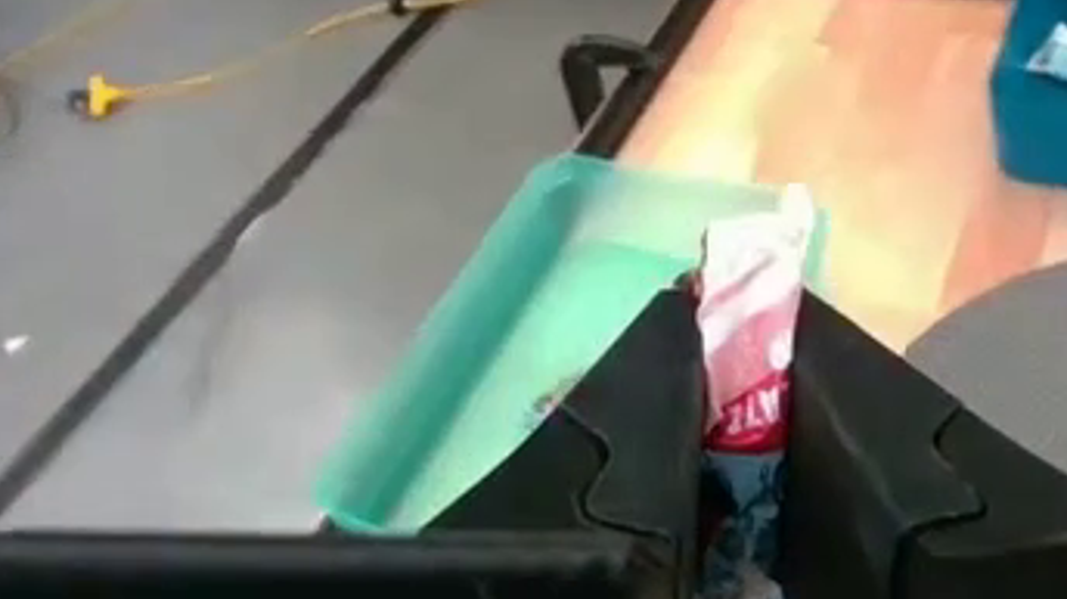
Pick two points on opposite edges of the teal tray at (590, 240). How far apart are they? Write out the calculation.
Real span: about 26.2 cm
Edge pixels: (317, 502), (664, 178)
Span in the image = sqrt((664 - 317)^2 + (502 - 178)^2) = 475 px
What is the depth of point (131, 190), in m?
2.428
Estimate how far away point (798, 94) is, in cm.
73.1
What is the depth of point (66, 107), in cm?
279.7
